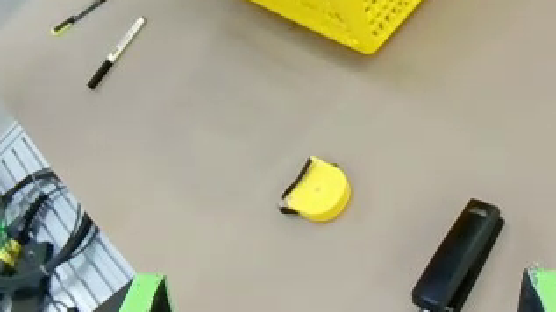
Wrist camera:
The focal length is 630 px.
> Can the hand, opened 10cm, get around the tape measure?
Yes
